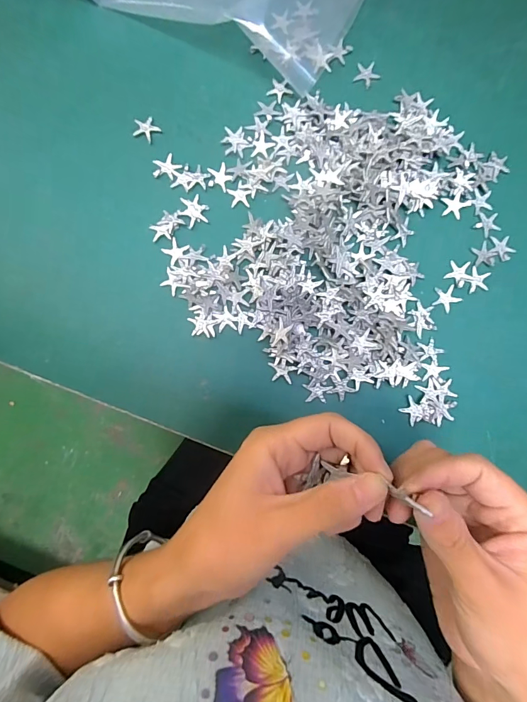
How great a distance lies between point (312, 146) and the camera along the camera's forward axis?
1.084ft

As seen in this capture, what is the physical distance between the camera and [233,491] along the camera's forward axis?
0.607 ft

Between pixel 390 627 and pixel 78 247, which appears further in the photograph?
pixel 78 247

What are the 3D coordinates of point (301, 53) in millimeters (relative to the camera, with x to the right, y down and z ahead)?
(34, -270, 342)

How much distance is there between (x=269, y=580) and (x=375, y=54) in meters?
0.442

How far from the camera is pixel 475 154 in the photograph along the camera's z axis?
0.343 meters

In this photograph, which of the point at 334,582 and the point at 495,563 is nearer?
the point at 495,563

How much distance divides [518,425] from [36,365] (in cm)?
41.2

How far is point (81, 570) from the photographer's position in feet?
0.849

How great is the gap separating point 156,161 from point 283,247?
5.34 inches

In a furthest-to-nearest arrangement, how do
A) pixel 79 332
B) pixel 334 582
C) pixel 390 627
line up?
pixel 79 332 > pixel 334 582 > pixel 390 627

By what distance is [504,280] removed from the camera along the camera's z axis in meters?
0.335

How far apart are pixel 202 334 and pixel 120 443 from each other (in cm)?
83.0

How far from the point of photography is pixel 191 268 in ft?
1.053

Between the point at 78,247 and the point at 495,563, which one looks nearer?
the point at 495,563

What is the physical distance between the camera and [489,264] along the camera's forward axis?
0.337 metres

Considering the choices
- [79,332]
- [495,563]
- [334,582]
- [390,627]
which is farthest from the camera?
[79,332]

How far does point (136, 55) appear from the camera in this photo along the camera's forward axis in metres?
0.343

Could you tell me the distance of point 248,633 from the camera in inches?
7.95

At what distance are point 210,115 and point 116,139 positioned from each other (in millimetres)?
86

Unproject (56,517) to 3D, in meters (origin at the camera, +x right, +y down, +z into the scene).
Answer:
(-0.552, 0.443, 1.014)

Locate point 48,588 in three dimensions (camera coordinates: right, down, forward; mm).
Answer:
(-146, 161, 259)

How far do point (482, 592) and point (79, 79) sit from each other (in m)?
0.467
